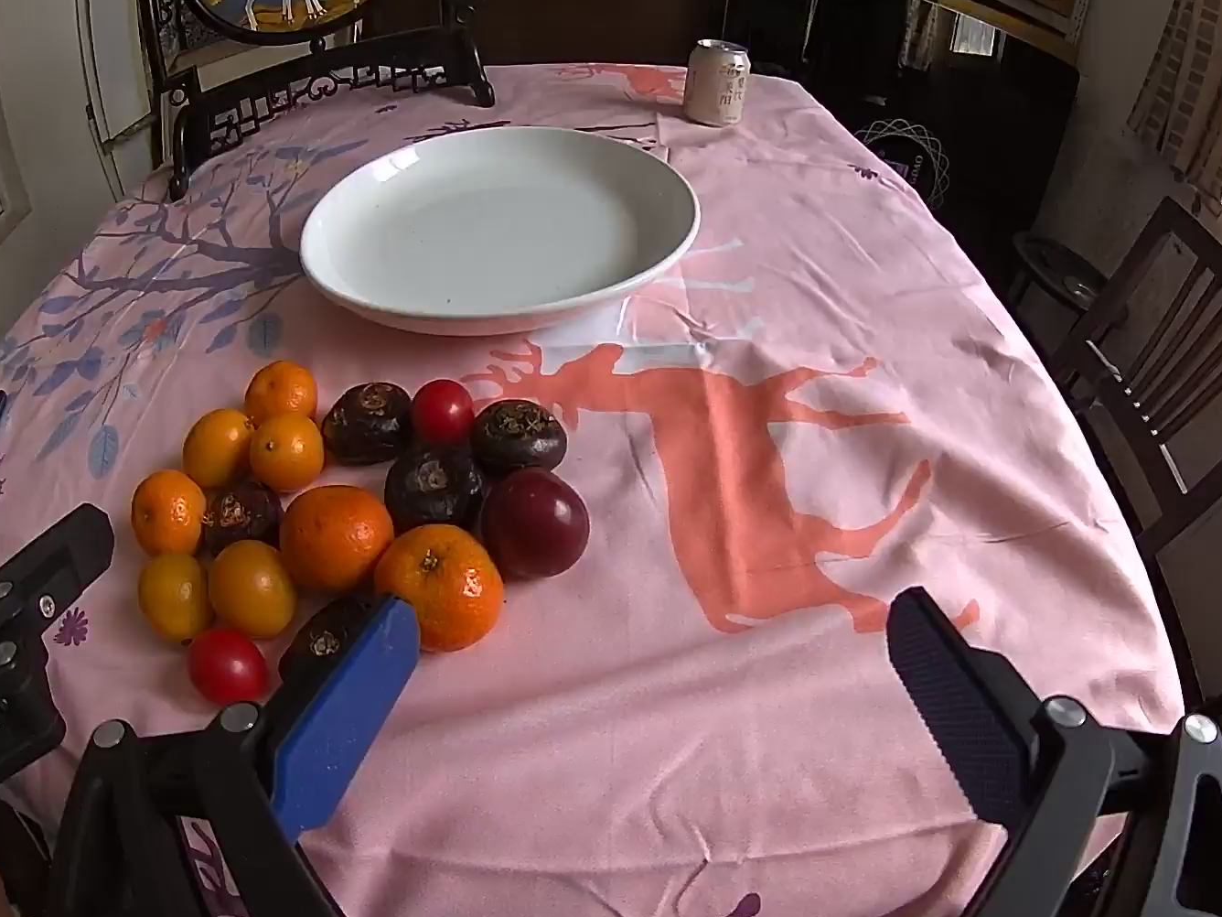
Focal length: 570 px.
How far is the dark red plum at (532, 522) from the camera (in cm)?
20.7
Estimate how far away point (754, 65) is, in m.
1.047
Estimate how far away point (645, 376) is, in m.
0.281
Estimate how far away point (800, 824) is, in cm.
15.0
